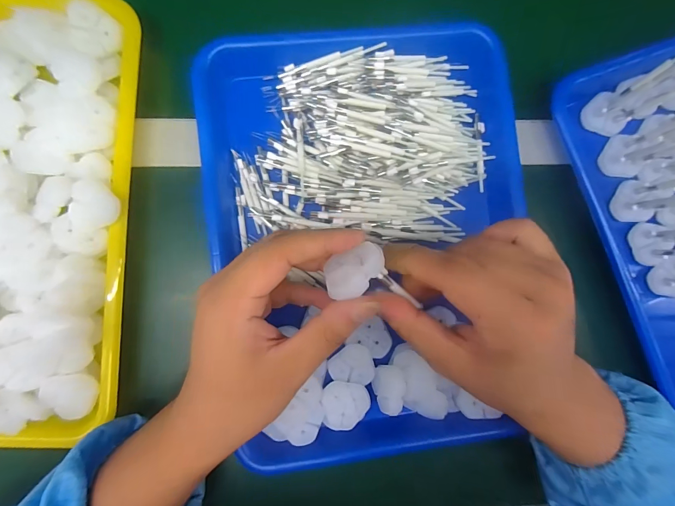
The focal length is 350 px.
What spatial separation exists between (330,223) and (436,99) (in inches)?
5.11

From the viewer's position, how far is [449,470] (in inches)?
12.17

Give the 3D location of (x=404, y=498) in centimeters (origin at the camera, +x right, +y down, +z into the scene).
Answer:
(5.8, 21.3, 30.5)

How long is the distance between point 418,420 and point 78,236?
30.2cm

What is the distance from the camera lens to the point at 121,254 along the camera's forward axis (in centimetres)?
26.3

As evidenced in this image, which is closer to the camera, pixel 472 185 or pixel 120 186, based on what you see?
pixel 120 186

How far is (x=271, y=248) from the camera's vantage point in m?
0.18

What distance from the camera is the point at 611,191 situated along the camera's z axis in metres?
0.31

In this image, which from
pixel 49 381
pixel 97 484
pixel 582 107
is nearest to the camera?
pixel 97 484

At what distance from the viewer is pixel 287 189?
277mm

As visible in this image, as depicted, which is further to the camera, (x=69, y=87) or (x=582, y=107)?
(x=582, y=107)

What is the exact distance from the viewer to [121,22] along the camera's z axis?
264 mm

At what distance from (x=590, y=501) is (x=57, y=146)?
442 millimetres

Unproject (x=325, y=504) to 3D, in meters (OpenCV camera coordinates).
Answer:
(-0.011, 0.217, 0.302)

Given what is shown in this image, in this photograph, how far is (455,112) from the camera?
0.29 meters

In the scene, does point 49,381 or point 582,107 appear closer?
point 49,381

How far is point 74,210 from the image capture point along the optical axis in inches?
10.09

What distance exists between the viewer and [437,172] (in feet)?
0.93

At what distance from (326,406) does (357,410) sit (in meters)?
0.03

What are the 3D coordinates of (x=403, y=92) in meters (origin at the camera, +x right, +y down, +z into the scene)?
(0.051, -0.124, 0.272)

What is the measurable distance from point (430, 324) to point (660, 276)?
0.25 metres

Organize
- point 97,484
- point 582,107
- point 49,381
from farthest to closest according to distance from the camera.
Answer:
point 582,107 > point 49,381 > point 97,484
